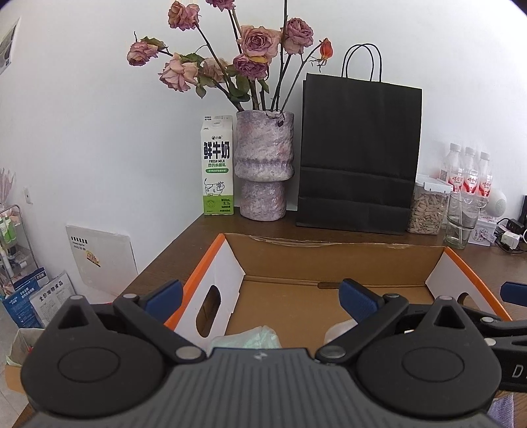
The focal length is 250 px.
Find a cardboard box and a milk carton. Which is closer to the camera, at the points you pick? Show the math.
Cardboard box: at (280, 284), depth ≈ 33.8 cm
Milk carton: at (216, 131), depth ≈ 51.9 cm
Comparison: 33.8 < 51.9
Answer: cardboard box
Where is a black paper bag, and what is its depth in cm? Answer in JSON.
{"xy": [361, 128], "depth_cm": 45.2}
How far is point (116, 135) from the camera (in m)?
0.665
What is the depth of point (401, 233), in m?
0.498
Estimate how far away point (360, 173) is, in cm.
48.0
